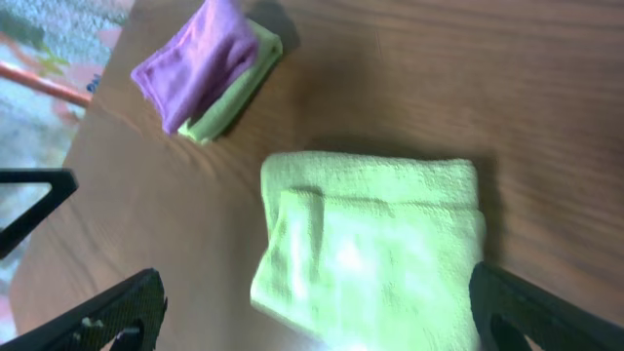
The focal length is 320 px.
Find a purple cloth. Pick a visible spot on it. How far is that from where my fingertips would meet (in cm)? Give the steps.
Where the fingertips would meet: pixel (308, 290), depth: about 9.5 cm
Purple cloth: pixel (185, 76), depth: about 36.4 cm
Forward = object depth - fingertip depth = 36.4 - 9.5 = 26.9 cm
Right of the fingertips: about -14.2 cm
Down from the fingertips: about -14.8 cm
Straight-line distance = sqrt(forward^2 + right^2 + down^2) = sqrt(26.9^2 + (-14.2)^2 + (-14.8)^2) = 33.8 cm
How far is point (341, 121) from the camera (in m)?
0.283
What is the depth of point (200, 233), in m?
0.356
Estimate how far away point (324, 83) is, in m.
0.307
